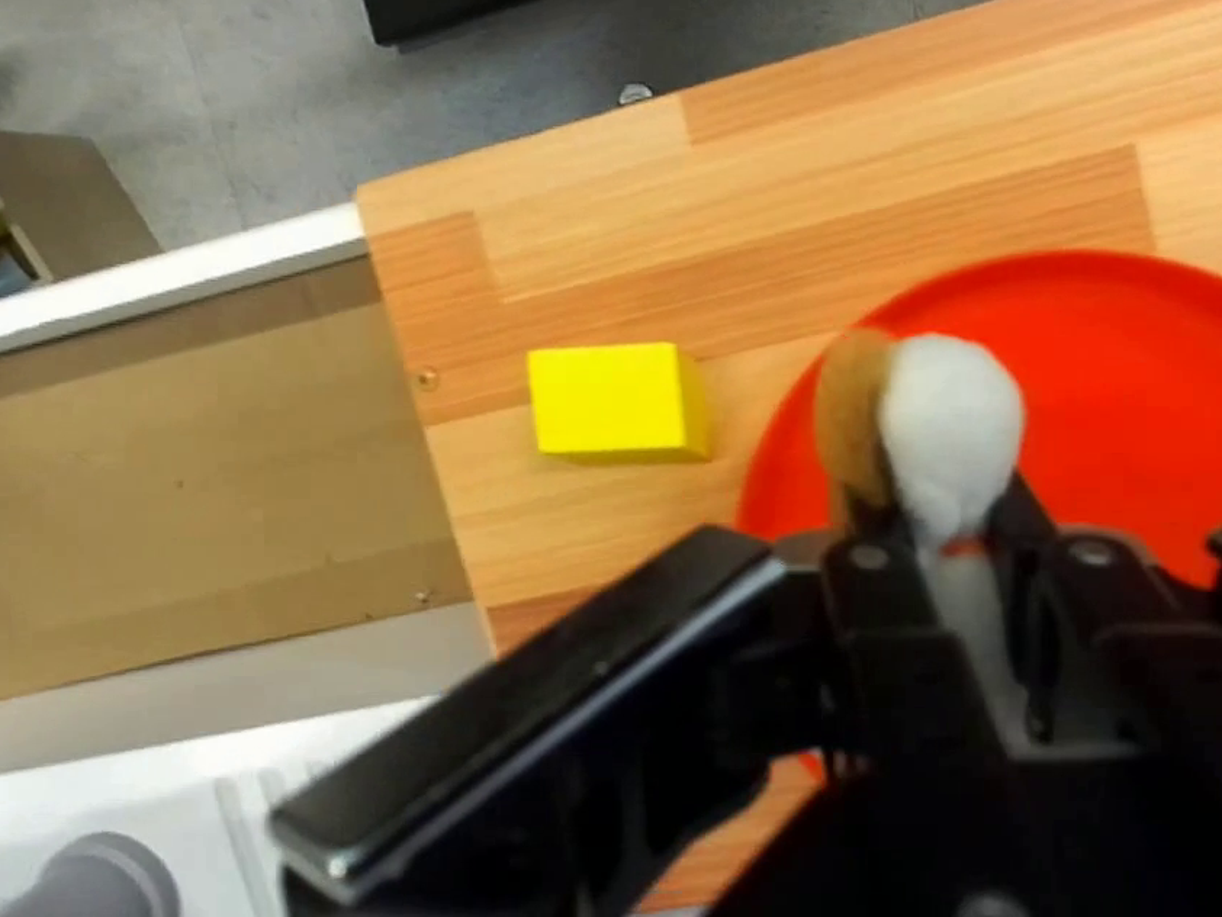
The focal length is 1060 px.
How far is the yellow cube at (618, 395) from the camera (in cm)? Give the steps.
Physical span ~ 3.2 cm
Endpoints: (616, 345), (622, 462)
Apparent span = sqrt((622 - 616)**2 + (462 - 345)**2) = 117 px
Distance from the camera = focal length * physical span / apparent span = 1060 * 3.2 / 117 = 29.0 cm
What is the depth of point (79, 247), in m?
0.887
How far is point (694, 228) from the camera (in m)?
0.310
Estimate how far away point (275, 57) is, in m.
0.914
